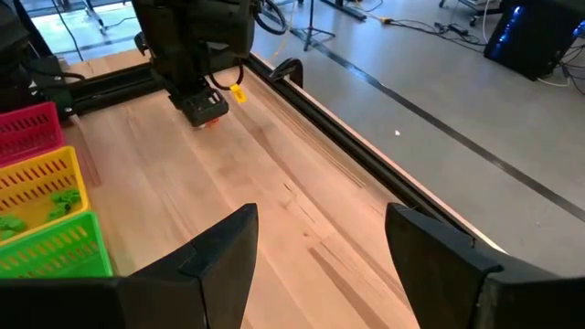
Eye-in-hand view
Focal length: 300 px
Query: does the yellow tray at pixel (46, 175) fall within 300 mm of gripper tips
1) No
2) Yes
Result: 1) No
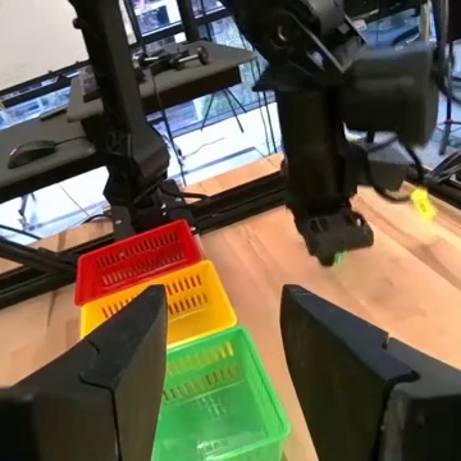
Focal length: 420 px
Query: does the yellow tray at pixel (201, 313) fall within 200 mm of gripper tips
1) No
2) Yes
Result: 1) No
